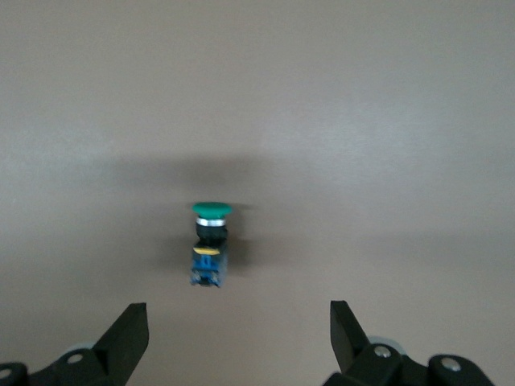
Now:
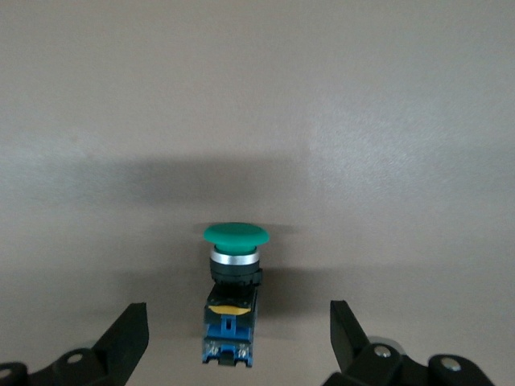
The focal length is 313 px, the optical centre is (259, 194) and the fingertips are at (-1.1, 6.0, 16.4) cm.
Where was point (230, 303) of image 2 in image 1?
[206, 248]
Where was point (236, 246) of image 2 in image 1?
[211, 214]
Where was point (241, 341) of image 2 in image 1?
[213, 271]
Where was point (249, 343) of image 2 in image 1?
[218, 273]
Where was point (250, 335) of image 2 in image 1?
[219, 268]
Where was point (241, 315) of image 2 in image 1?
[213, 255]
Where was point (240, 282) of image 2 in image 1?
[213, 236]
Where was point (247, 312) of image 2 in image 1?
[217, 254]
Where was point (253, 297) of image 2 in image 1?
[222, 246]
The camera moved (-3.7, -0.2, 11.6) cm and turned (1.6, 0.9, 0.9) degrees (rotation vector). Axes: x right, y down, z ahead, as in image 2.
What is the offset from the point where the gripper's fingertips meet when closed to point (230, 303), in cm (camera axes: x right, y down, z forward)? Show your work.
Same point in image 1: (206, 248)
Lens distortion: small
Corrected for the turn = (206, 248) rotated by (-1.6, -0.9, -0.9) degrees = (202, 258)
Parallax in y = 258 − 303 = -45 px
Pixels from centre = 258 − 194 = 64 px
Depth = (focal length × move down − pixels from centre × move ahead) ÷ parallax = (313 × (-0.2) − 64 × 11.6) ÷ (-45) = (-62.6 − 742.4) ÷ (-45) = -805 ÷ (-45) = 17.9 cm
Right of the camera = (x − centre x) × depth ÷ focal length = (230 − 259) × 17.9 ÷ 313 = -1.7 cm
Down from the camera = (y − centre y) × depth ÷ focal length = (303 − 194) × 17.9 ÷ 313 = 6.2 cm
Offset = (right, down, depth) − fingertips = (-1.7, 6.2, 17.9) − (-1.1, 6.0, 16.4) = (-0.6, 0.2, 1.5) cm
Would closing now pinch that exact spot? maybe
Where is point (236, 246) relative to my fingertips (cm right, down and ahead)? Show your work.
Same point in image 1: (211, 214)
Lens distortion: small
Corrected for the turn = (211, 214) rotated by (-1.6, -0.9, -0.9) degrees = (206, 224)
Parallax in x = 206 − 236 = -30 px
Pixels from centre = 206 − 259 = -53 px
Depth = (focal length × move right − pixels from centre × move ahead) ÷ parallax = (313 × (-3.7) − (-53) × 11.6) ÷ (-30) = (-1158.1 − (-614.8)) ÷ (-30) = -543.3 ÷ (-30) = 18.1 cm
Right of the camera = (x − centre x) × depth ÷ focal length = (236 − 259) × 18.1 ÷ 313 = -1.3 cm
Down from the camera = (y − centre y) × depth ÷ focal length = (246 − 194) × 18.1 ÷ 313 = 3.0 cm
Offset = (right, down, depth) − fingertips = (-1.3, 3.0, 18.1) − (-1.1, 6.0, 16.4) = (-0.2, -3.0, 1.7) cm
Would closing now pinch that exact spot? no
